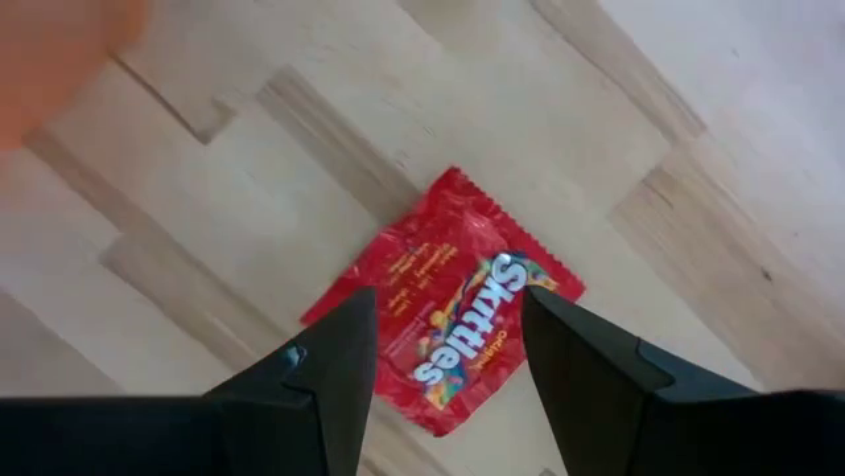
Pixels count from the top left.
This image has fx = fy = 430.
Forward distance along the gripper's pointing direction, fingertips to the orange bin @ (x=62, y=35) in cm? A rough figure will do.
7
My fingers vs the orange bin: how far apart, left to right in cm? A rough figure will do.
left 14
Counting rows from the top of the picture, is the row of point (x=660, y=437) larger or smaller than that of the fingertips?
larger
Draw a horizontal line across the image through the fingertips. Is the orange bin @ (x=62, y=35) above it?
yes
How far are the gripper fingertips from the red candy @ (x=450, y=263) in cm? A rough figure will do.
5
